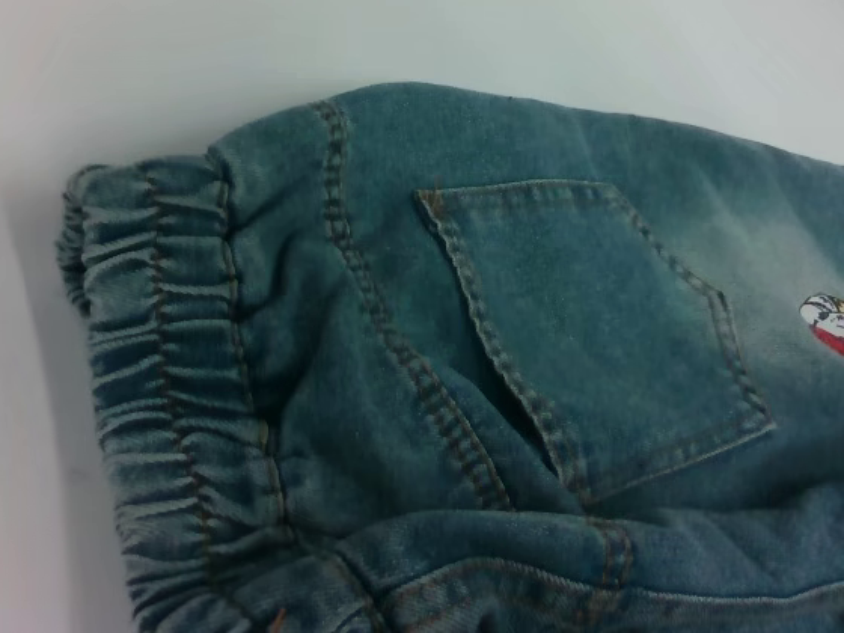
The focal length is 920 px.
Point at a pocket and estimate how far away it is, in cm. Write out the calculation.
Pixel: (614, 347)
Endpoints: (542, 181), (669, 471)
Size in the image = sqrt((669 - 542)^2 + (471 - 181)^2) = 317 px
True size ≈ 11.5 cm
Depth = focal length * true size / size in the image = 920 * 11.5 / 317 = 33.4 cm
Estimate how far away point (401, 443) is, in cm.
25.2
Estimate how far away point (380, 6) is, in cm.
35.9
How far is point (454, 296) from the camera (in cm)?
29.6
